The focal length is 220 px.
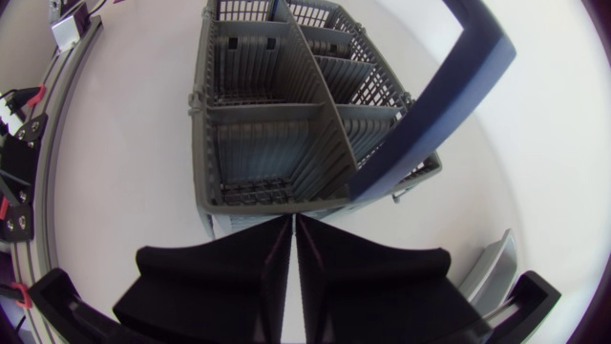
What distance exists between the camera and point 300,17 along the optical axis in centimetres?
22.0

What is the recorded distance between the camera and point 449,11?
419mm

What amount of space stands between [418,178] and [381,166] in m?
0.06

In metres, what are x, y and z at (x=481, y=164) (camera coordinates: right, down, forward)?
(0.420, 0.008, 0.361)

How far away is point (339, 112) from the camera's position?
13.6 centimetres

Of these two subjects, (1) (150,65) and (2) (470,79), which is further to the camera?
(1) (150,65)

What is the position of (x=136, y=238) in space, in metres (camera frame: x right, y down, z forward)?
(-0.150, 0.073, 0.154)

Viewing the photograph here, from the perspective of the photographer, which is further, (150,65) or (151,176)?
(150,65)

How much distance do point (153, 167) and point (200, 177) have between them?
15.2 centimetres

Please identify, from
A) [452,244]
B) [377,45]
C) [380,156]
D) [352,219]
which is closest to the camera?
[380,156]

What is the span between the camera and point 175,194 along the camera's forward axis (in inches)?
7.27

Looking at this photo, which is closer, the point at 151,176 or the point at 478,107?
the point at 151,176

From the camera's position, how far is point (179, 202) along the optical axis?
183 mm

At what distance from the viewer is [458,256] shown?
239 millimetres

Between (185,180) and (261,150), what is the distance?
103 mm

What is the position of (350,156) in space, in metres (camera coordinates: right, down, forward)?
(0.027, -0.002, 0.107)

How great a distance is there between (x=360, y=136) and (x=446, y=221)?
0.23 m

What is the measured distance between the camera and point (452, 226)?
25.9cm

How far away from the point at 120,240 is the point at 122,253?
13 millimetres

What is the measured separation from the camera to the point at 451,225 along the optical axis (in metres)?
0.26

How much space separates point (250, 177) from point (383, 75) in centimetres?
14.2

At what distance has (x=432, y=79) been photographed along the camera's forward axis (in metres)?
0.05

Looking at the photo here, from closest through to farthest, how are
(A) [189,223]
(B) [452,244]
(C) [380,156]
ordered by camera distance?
(C) [380,156]
(A) [189,223]
(B) [452,244]
